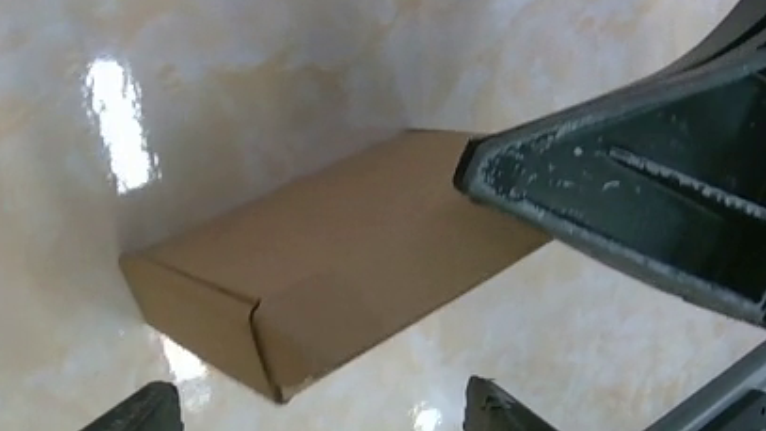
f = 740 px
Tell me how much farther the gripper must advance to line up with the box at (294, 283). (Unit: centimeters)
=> Approximately 3.8 cm
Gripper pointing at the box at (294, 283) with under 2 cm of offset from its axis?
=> Yes
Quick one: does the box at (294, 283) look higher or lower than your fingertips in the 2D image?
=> Higher
